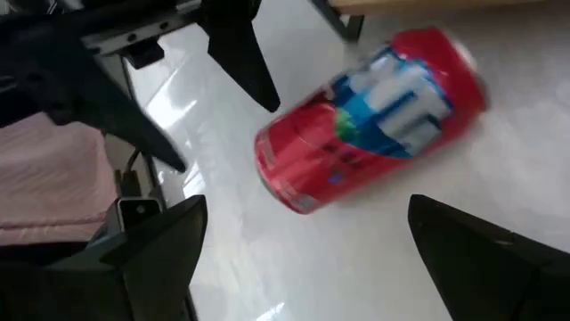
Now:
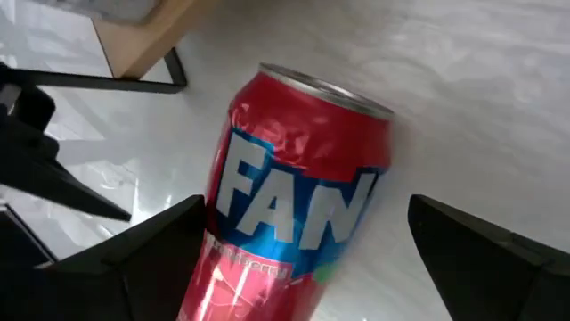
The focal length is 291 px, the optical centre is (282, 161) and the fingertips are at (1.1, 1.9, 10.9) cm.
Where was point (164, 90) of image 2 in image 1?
[341, 34]
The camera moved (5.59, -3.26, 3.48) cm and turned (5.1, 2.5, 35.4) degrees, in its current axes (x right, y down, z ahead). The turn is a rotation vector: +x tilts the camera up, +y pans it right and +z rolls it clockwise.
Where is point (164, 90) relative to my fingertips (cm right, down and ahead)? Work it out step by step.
Same point in image 1: (341, 34)
Lens distortion: small
Without the rotation = (341, 34) rotated by (-5.1, -2.5, -35.4) degrees = (253, 56)
Disparity in x = 253 - 164 = 89 px
Pixels from centre = 253 - 282 = -29 px
Depth = (focal length * move right - pixels from centre * move ahead) / disparity = (291 * 5.59 - (-29) * 3.48) / 89 = (1626.69 - (-100.92)) / 89 = 1727.61 / 89 = 19.4 cm
Right of the camera = (x - centre x) * depth / focal length = (164 - 282) * 19.4 / 291 = -7.9 cm
Down from the camera = (y - centre y) * depth / focal length = (90 - 161) * 19.4 / 291 = -4.7 cm
From the fingertips = (right, down, depth) - fingertips = (-7.9, -4.7, 19.4) - (1.1, 1.9, 10.9) = (-9.0, -6.6, 8.5) cm
If I closed now, would that point be between the fingertips? no
